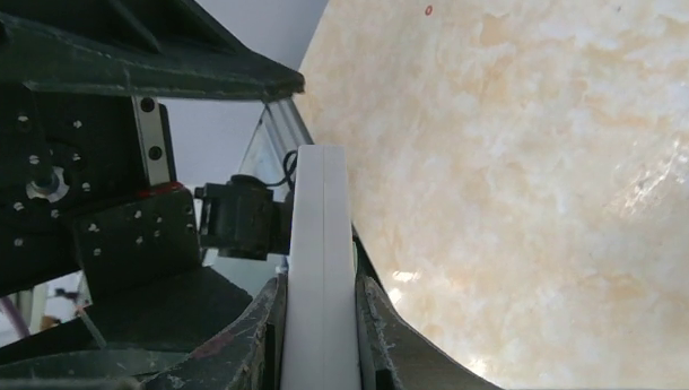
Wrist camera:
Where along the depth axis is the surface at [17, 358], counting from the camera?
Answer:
Around 163mm.
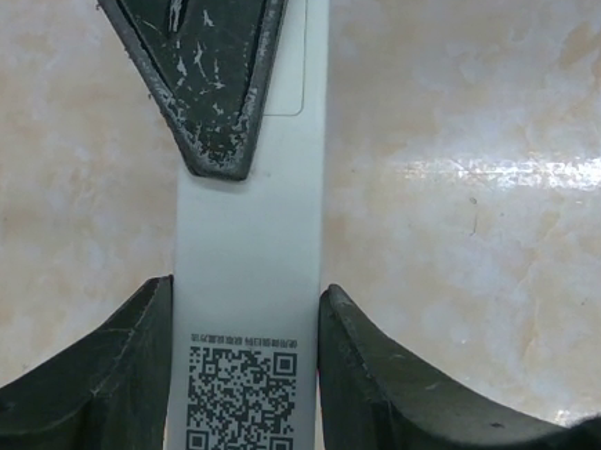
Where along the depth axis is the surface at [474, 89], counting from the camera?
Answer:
Around 347mm.
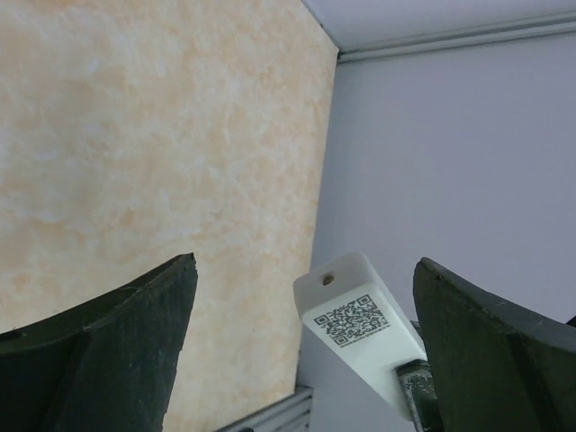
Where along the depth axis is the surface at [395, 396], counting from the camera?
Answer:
Around 211mm.
